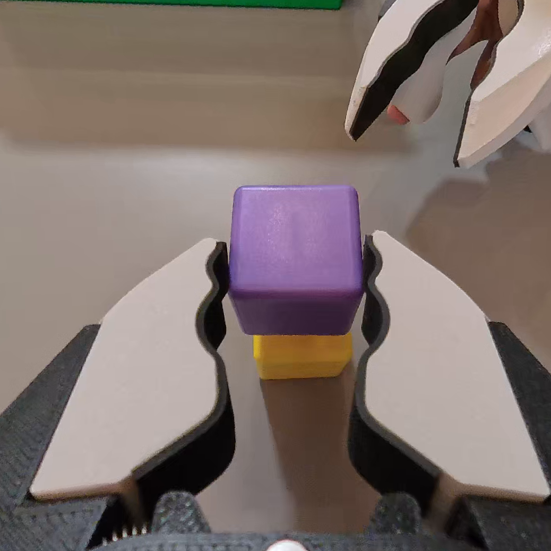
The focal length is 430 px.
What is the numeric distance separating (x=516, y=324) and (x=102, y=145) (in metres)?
0.266

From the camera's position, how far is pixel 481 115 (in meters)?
0.147

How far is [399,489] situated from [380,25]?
0.647 feet

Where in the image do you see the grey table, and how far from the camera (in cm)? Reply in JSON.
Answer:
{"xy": [115, 154], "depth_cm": 27.1}

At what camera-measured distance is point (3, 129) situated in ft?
0.914

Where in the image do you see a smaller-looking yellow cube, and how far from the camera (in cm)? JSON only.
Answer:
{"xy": [302, 358], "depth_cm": 18.0}

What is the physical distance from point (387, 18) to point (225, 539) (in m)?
0.213

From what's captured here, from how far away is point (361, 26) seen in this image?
317 millimetres

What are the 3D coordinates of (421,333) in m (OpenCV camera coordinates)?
(0.031, 0.012, 0.089)

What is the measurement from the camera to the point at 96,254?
0.243m

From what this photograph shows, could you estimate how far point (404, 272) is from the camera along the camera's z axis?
0.357 ft

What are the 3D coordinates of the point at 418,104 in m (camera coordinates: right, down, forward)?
(0.076, -0.089, 0.221)

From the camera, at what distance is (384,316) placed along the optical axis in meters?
0.094

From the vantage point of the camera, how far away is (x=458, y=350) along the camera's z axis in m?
0.085

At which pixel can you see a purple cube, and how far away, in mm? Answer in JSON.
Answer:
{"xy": [295, 253], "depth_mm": 131}

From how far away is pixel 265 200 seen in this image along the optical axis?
140 millimetres
